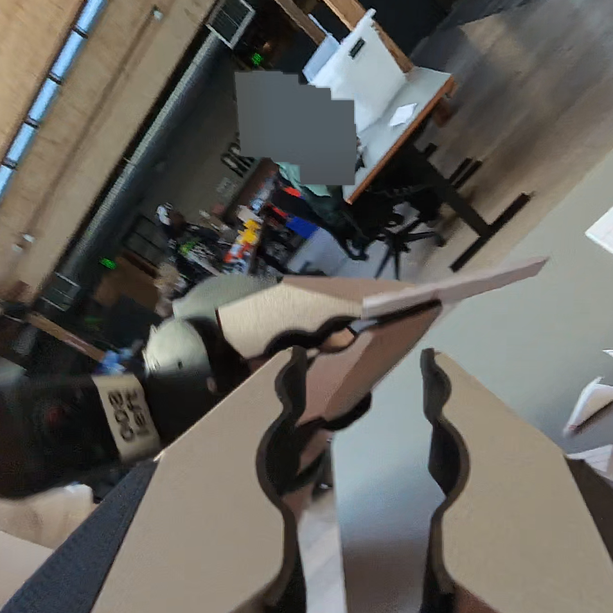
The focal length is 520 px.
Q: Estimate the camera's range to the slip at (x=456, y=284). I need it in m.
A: Approx. 0.176 metres.
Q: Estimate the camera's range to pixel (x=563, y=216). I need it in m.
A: Approx. 0.444 metres.
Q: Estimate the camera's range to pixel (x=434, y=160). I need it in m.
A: Approx. 4.735 metres.
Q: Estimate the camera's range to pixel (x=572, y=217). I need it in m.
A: Approx. 0.430 metres.
